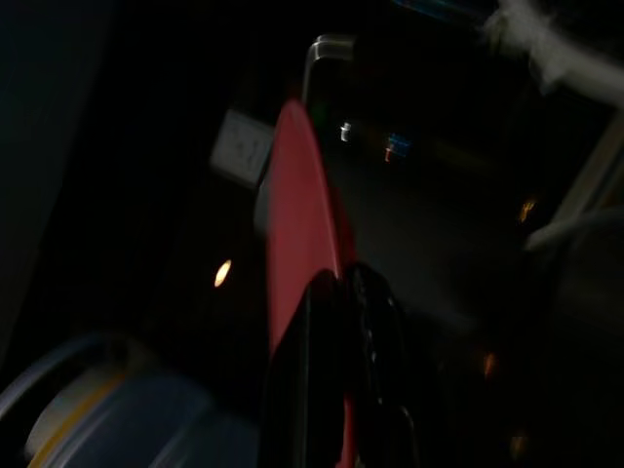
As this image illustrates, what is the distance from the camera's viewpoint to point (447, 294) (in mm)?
364

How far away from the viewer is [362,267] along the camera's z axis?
3.77 inches

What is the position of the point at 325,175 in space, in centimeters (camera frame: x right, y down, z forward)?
(0.3, -1.8, 12.4)

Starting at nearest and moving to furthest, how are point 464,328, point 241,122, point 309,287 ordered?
point 309,287, point 464,328, point 241,122

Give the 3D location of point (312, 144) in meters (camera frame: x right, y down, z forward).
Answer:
(-0.001, -0.031, 0.141)

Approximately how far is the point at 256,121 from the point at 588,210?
42.4cm

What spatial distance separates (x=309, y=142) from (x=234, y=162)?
471 mm

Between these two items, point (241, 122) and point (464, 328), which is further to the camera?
point (241, 122)

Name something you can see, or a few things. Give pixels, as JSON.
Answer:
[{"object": "plate", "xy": [297, 245]}]

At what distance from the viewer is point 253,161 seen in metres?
0.588

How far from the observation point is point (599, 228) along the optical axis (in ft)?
1.136

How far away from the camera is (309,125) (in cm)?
15.2

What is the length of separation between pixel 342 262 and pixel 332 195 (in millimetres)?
24

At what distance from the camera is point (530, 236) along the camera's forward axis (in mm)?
387

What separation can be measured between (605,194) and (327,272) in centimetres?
36.2

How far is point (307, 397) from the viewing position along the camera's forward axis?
0.067 metres

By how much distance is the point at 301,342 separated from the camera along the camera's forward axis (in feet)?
0.249

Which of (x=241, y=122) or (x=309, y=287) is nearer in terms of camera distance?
(x=309, y=287)
